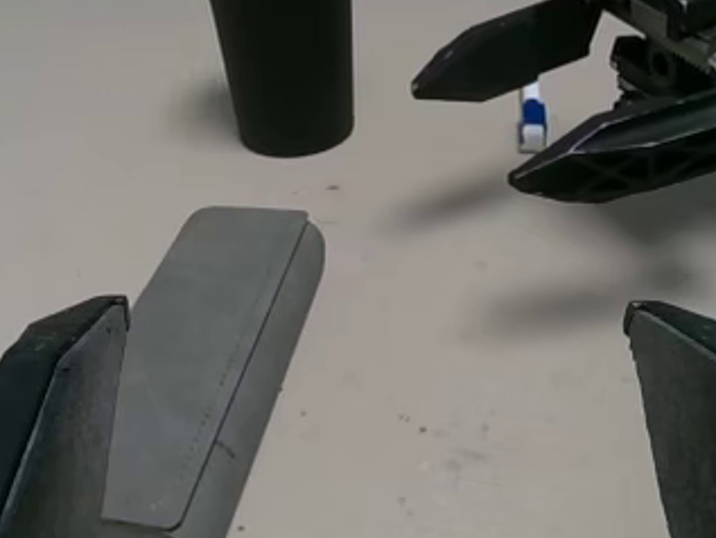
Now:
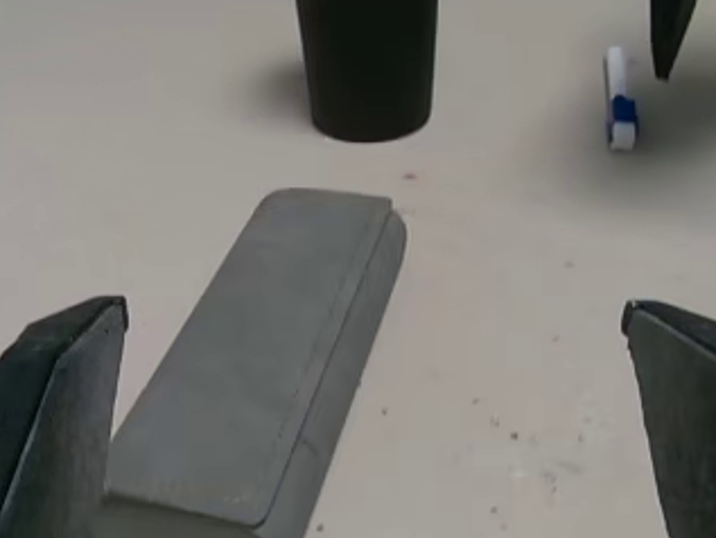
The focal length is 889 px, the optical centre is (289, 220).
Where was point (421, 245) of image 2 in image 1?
[340, 255]
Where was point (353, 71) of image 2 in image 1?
[273, 90]
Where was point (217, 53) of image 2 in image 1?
[151, 76]
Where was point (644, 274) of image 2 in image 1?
[549, 269]
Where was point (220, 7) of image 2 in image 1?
[154, 30]
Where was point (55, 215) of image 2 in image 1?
out of view
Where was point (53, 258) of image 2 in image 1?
out of view
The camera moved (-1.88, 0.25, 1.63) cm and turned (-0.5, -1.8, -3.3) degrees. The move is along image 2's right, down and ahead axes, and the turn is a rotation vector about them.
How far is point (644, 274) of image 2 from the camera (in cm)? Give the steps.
Same point in image 1: (549, 269)
Lens distortion: small
With the camera's turn undone = (549, 269) rotated by (0.5, 1.8, 3.3) degrees = (576, 277)
Shift in x = 576 − 644 = -68 px
Pixels from centre = 576 − 289 = 287 px
Depth = (focal length × move right − pixels from centre × move ahead) / shift = (889 × (-1.88) − 287 × 1.63) / (-68) = (-1671.32 − 467.81) / (-68) = -2139.13 / (-68) = 31.5 cm
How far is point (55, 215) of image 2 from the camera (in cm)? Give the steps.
Same point in image 1: out of view, so can't triangulate
Depth by eye ≈ 38.5 cm
